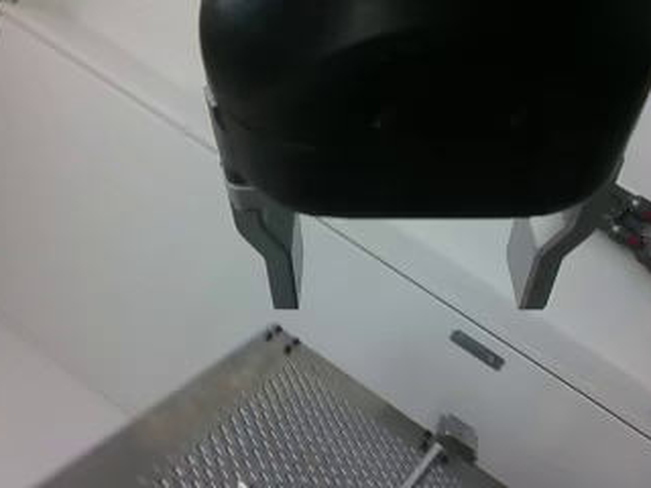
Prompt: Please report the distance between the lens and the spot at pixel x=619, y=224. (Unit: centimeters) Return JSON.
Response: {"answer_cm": 127.2}

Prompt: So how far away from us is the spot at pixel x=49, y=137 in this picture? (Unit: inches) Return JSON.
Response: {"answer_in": 56.9}

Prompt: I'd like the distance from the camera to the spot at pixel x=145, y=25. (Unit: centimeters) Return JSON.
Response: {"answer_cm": 157.1}

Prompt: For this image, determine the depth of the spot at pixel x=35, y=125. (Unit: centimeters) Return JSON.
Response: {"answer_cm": 145.3}

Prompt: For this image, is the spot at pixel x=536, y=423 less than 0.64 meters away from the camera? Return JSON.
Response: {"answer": false}

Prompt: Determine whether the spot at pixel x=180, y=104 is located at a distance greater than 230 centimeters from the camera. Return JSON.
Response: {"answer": false}

